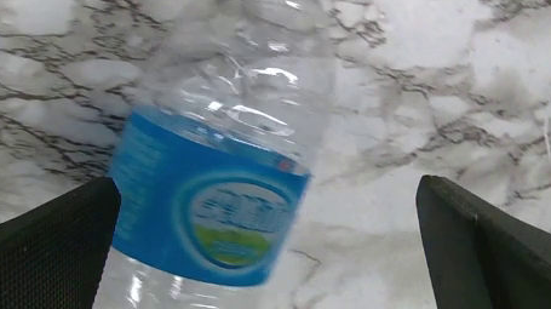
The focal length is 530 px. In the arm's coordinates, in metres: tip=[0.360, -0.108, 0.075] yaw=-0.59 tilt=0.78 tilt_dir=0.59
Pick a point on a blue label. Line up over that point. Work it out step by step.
Blue label: pixel (210, 199)
Going straight down, the gripper lands at: (249, 172)
Error right in the picture ~ -0.012 m
Error up in the picture ~ -0.008 m
Picture right, in the arm's axes = (cos(yaw), sin(yaw)) = (cos(-0.59), sin(-0.59)) = (0.831, -0.556)
Picture up, in the arm's axes = (-sin(yaw), cos(yaw)) = (0.556, 0.831)
Move = error right * picture right + error up * picture up = -0.012 * (0.831, -0.556) + (-0.008) * (0.556, 0.831) = (-0.014, 0.000) m
Goal = tip + move = (0.360, -0.108) + (-0.014, 0.000) = (0.346, -0.108) m
Distance to move = sqrt((-0.014)**2 + 0.000**2) = 0.014 m
Lined up to begin with (within 0.02 m)? 0.014 < 0.02, so yes
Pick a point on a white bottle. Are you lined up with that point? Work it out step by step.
White bottle: pixel (228, 121)
Going straight down, the gripper lands at: (249, 172)
Error right in the picture ~ 0.006 m (as if seen from straight overhead; perspective puts the point's pixel left of the landing spot)
Error up in the picture ~ 0.008 m
Picture right, in the arm's axes = (cos(yaw), sin(yaw)) = (cos(-0.59), sin(-0.59)) = (0.831, -0.556)
Picture up, in the arm's axes = (-sin(yaw), cos(yaw)) = (0.556, 0.831)
Move = error right * picture right + error up * picture up = 0.006 * (0.831, -0.556) + 0.008 * (0.556, 0.831) = (0.009, 0.003) m
Goal = tip + move = (0.360, -0.108) + (0.009, 0.003) = (0.369, -0.105) m
Distance to move = sqrt(0.009**2 + 0.003**2) = 0.009 m
Lined up (within 0.02 m)? 0.009 < 0.02, so yes
